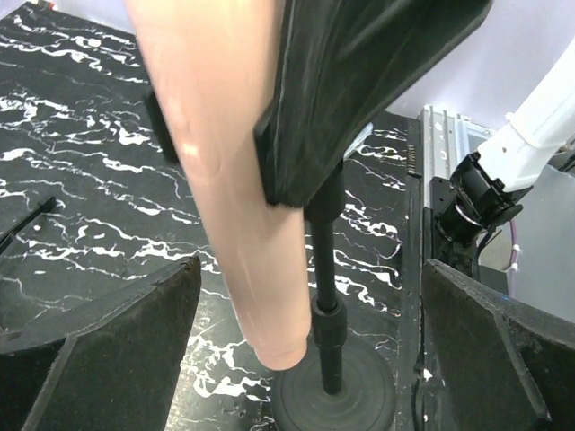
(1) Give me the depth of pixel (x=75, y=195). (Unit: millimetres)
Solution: About 499 mm
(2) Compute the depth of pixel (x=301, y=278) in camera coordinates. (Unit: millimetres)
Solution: About 139 mm
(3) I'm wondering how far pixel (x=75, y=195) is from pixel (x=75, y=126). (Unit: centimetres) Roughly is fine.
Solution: About 12 cm
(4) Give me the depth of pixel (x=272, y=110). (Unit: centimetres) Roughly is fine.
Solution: About 9 cm
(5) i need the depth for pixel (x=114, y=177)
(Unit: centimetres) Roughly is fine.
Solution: About 53 cm
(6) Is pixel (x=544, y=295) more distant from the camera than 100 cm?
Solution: Nope
